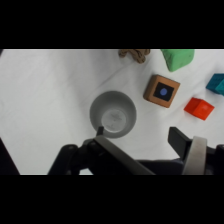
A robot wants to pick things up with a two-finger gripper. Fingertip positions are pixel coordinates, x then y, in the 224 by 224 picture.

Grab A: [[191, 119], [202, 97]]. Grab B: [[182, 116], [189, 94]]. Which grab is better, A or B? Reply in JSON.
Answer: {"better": "A", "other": "slips"}

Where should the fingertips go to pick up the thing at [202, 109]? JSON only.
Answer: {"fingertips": [[193, 119], [202, 97]]}

